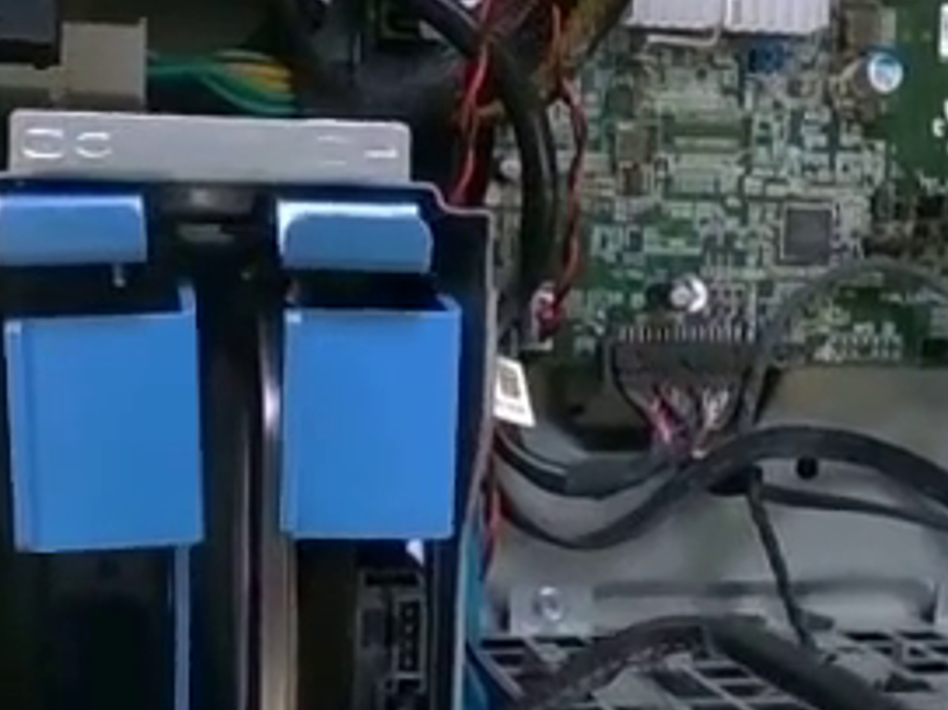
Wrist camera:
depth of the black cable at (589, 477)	299 mm.
